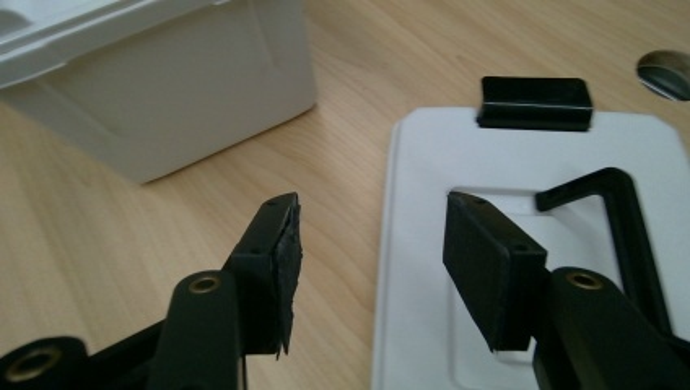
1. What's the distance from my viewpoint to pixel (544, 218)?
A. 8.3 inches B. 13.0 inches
A
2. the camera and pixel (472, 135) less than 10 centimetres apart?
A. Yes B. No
B
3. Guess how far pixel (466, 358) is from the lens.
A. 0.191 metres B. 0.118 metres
A
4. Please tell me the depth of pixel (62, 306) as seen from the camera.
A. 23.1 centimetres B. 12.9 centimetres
A
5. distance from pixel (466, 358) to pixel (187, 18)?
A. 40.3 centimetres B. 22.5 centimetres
B
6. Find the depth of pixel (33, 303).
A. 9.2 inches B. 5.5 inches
A
